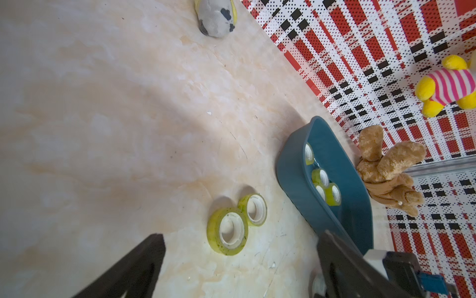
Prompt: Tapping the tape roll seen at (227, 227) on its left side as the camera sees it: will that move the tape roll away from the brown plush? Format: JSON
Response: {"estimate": "no"}

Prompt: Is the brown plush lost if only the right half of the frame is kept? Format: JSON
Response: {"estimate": "no"}

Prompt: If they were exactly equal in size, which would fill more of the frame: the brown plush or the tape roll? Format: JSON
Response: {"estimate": "the tape roll"}

